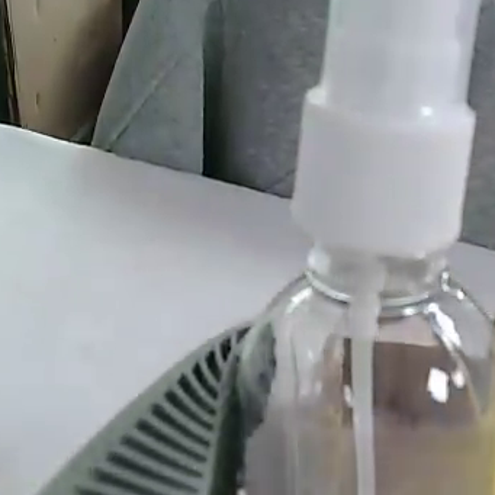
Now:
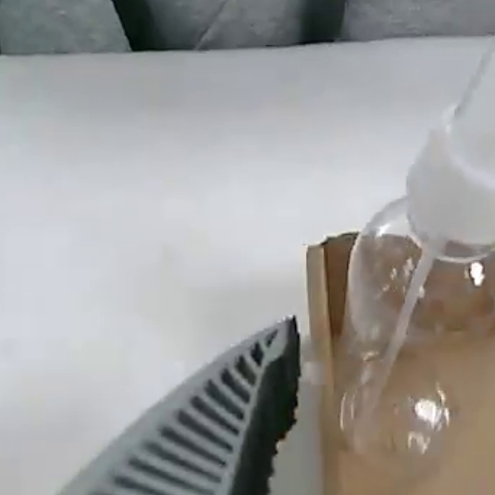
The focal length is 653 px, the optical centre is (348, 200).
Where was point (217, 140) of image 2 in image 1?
[259, 265]
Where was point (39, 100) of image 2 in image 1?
[134, 206]
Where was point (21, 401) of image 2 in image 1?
[94, 399]
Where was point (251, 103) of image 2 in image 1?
[287, 248]
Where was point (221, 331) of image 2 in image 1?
hidden
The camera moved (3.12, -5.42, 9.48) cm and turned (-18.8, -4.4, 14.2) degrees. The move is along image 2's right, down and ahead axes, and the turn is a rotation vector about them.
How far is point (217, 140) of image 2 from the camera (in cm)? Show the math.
Match in image 1: (259, 265)
Lens distortion: small
With the camera's turn undone = (259, 265) rotated by (18.8, 4.4, -14.2) degrees = (300, 64)
Shift in x = 300 - 217 = 83 px
Pixels from centre = 300 - 348 = -48 px
Depth = (focal length * move right - pixels from centre * move ahead) / shift = (653 * 3.12 - (-48) * 9.48) / 83 = (2037.36 - (-455.04)) / 83 = 2492.4 / 83 = 30.0 cm
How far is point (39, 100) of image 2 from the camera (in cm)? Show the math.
Match in image 1: (134, 206)
Lens distortion: small
With the camera's turn undone = (134, 206) rotated by (18.8, 4.4, -14.2) degrees = (162, 38)
Shift in x = 162 - 39 = 123 px
Pixels from centre = 162 - 348 = -186 px
Depth = (focal length * move right - pixels from centre * move ahead) / shift = (653 * 3.12 - (-186) * 9.48) / 123 = (2037.36 - (-1763.28)) / 123 = 3800.64 / 123 = 30.9 cm
